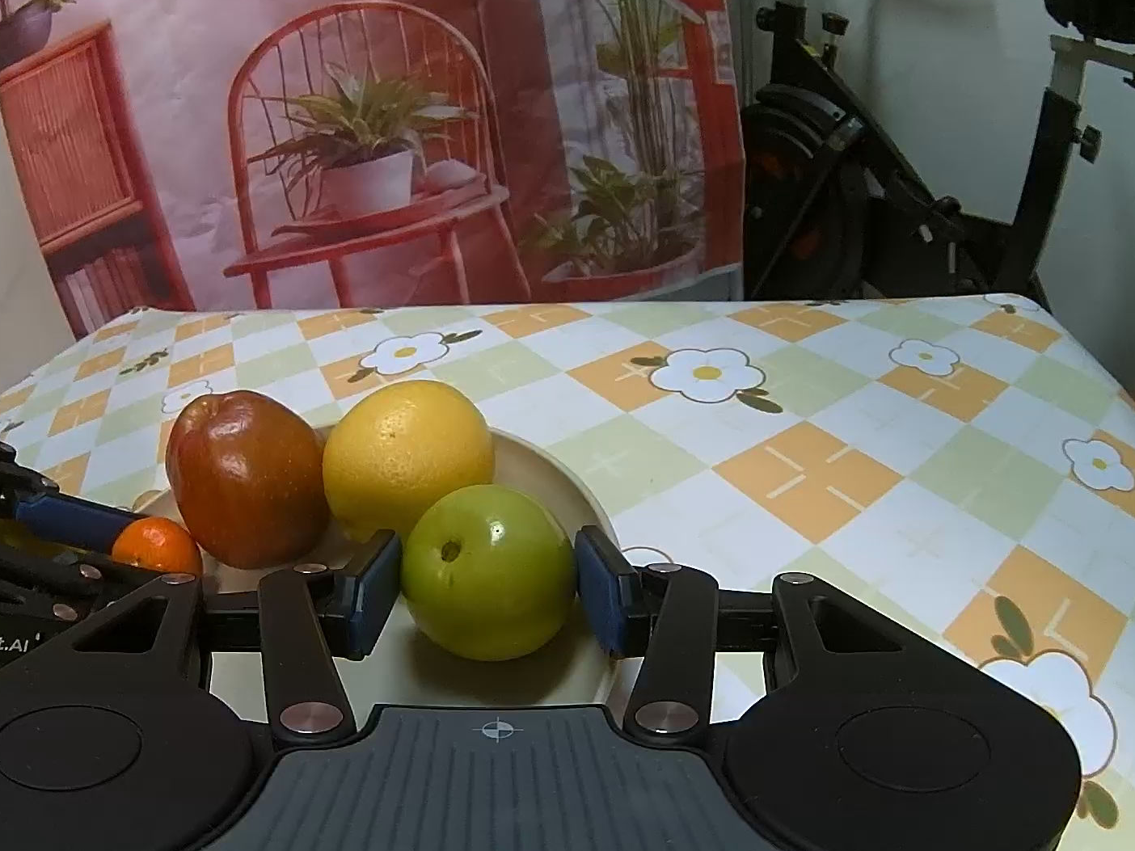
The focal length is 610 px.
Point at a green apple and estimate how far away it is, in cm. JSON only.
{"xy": [488, 569], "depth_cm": 12.1}
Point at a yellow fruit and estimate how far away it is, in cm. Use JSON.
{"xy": [412, 441], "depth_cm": 17.7}
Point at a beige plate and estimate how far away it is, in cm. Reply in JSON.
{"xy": [407, 671], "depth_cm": 15.8}
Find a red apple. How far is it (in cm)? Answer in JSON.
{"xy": [242, 460], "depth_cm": 18.3}
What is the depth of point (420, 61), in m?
0.80
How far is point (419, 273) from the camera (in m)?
0.94
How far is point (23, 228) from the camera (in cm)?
88.3
